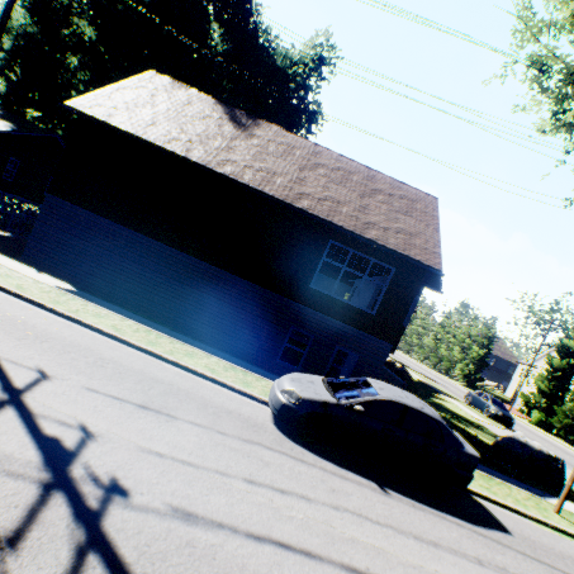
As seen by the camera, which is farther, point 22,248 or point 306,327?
point 22,248

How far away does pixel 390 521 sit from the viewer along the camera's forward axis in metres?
6.50

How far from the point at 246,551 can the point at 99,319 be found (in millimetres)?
8025

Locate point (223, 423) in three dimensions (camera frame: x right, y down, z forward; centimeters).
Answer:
(-120, 262, 757)

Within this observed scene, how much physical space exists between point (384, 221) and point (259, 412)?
11.4 metres

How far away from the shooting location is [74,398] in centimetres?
604

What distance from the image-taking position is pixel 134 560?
354 centimetres

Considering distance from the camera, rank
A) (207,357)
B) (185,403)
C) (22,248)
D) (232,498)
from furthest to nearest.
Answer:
(22,248)
(207,357)
(185,403)
(232,498)

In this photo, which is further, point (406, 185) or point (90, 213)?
point (406, 185)

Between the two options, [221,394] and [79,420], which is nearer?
[79,420]

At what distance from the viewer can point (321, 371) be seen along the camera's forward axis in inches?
647

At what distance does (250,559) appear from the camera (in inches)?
165

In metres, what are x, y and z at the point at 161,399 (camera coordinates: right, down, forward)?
(-2.34, 2.12, 7.44)

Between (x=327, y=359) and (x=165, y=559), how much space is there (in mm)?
13060

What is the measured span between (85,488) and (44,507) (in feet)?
1.70

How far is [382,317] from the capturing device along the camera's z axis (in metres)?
16.5

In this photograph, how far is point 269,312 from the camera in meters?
16.4

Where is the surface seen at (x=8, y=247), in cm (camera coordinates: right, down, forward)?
(-1291, -177, 1885)

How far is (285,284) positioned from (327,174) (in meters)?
6.22

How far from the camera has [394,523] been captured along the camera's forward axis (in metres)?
6.47

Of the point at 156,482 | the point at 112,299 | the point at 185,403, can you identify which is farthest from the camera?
the point at 112,299

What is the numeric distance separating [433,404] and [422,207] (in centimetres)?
1268

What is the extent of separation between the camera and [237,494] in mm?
5331
